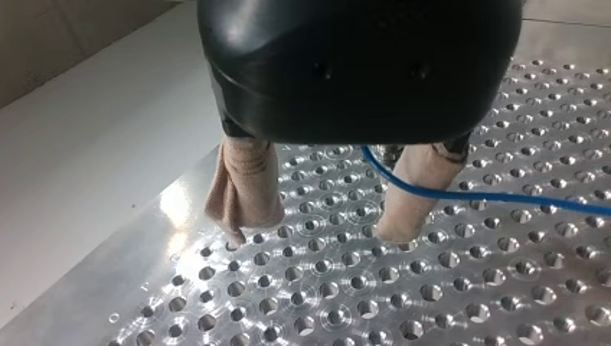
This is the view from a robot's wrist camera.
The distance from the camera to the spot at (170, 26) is 2423 mm.
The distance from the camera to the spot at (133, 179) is 1429 mm.
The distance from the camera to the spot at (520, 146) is 250 mm.
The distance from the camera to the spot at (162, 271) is 226 mm.
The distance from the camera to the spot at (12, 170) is 1601 mm.
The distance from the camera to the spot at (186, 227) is 248 mm.
